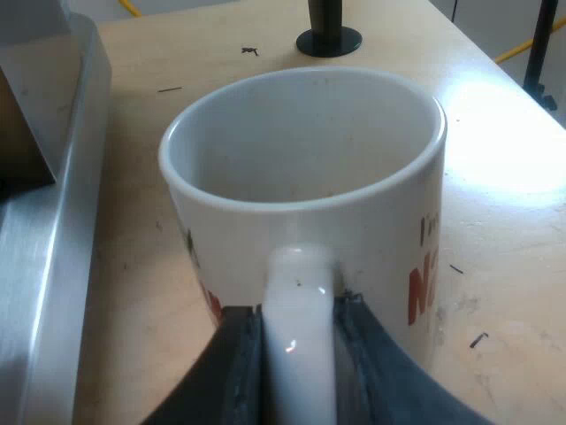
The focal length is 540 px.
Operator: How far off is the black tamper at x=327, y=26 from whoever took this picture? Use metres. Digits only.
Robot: 0.396
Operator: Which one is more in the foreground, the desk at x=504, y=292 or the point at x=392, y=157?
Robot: point at x=392, y=157
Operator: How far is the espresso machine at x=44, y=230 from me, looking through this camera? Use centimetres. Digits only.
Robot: 19.8
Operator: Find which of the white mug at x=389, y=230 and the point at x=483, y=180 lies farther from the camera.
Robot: point at x=483, y=180
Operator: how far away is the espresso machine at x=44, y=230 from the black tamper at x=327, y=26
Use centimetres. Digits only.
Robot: 27.2
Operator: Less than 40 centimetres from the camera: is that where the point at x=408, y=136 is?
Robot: yes
